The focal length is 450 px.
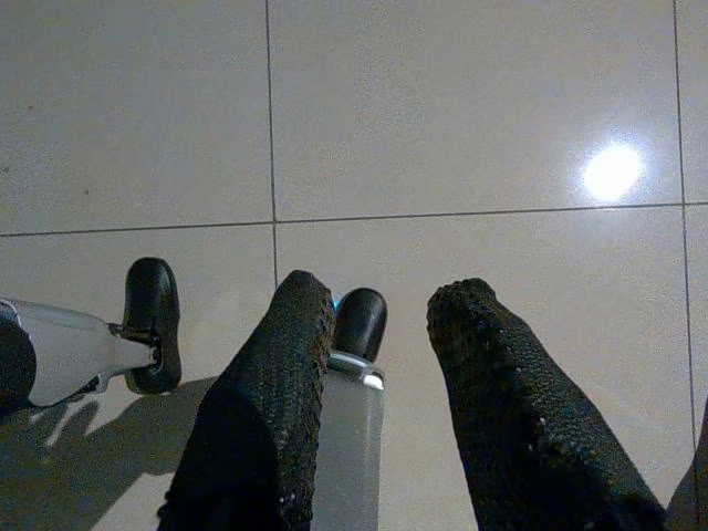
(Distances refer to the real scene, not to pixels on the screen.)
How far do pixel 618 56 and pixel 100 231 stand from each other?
31.03 inches

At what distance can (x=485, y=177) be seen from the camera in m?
0.63

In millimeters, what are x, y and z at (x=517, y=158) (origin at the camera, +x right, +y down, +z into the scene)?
(229, -144, 630)

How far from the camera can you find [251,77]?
63.8 centimetres

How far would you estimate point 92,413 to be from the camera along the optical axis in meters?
0.63

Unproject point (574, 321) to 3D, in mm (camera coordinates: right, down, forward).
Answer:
(311, 88, 629)

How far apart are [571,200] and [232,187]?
0.49 metres

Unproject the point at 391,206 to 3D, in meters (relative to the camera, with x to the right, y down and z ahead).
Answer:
(0.050, -0.076, 0.632)

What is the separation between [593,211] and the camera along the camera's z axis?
630 mm

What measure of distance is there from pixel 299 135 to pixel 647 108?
0.50 meters

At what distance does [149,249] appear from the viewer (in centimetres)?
63.4

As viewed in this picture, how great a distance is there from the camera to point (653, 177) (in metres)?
0.63

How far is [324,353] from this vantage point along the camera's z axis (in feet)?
0.26

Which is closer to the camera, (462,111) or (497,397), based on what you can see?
(497,397)

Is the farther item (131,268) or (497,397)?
(131,268)

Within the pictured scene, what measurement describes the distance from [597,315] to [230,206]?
1.796 ft

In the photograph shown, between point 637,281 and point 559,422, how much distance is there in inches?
26.80

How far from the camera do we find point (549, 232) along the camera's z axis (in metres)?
0.63

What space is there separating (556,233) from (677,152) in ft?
0.68

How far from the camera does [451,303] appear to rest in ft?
0.29
